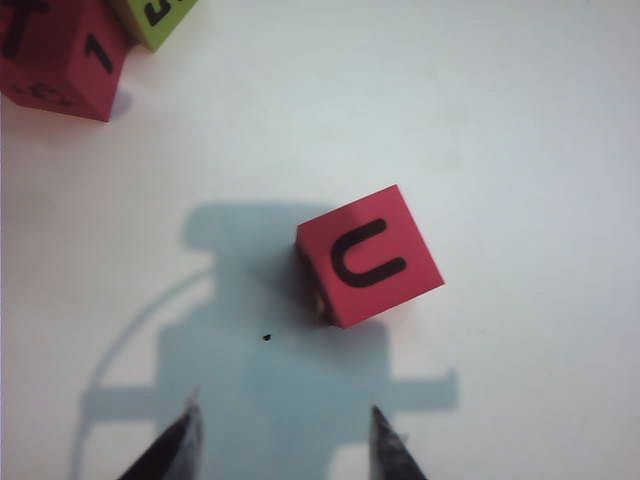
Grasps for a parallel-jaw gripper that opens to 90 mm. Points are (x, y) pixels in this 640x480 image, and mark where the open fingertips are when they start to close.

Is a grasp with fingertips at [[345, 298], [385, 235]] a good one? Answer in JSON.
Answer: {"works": false, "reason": "too_narrow"}

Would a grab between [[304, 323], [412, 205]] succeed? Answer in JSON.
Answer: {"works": true}

